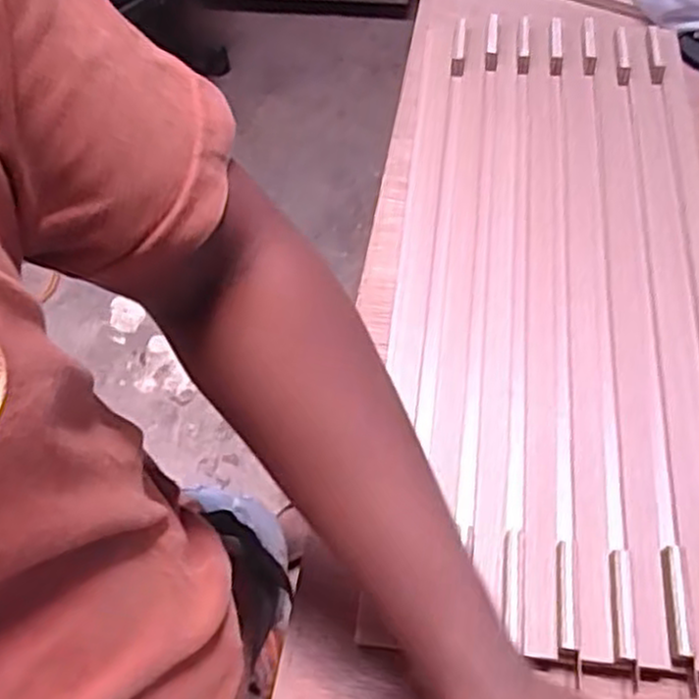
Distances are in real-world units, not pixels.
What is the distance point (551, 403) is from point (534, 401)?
0.038ft

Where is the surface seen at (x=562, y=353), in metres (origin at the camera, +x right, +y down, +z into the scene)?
(0.157, 0.001, 0.538)

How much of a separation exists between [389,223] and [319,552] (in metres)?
0.28

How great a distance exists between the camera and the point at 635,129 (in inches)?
25.67

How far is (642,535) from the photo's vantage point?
46.7 centimetres

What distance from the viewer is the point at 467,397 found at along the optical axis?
0.53 m

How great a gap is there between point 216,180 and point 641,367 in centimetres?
34.9

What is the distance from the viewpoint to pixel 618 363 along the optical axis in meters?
0.52

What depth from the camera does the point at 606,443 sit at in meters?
0.50

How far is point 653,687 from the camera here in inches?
17.76

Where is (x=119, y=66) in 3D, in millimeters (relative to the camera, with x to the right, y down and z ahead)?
(-79, -100, 259)

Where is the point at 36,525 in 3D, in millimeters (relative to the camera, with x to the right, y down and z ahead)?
(-94, 52, 245)

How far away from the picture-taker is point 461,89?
27.62 inches

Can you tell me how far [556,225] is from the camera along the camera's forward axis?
0.59m

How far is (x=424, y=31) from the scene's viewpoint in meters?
0.74
